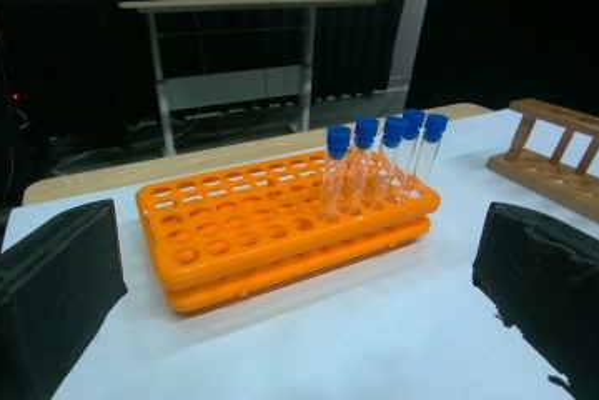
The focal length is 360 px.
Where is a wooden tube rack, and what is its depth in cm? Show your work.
Position in the image: (584, 192)
Endpoints: (550, 197), (583, 113)
Apparent size = sqrt((583 - 550)^2 + (197 - 113)^2) = 90 px
Real size: about 9.0 cm
Distance from the camera = focal length * real size / apparent size = 360 * 9.0 / 90 = 36.0 cm
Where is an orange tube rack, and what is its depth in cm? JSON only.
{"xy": [240, 237], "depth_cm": 27.0}
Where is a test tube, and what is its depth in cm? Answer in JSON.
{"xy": [336, 132], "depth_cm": 24.7}
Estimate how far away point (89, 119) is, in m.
1.69
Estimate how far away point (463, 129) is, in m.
0.56
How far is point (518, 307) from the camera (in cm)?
7.6
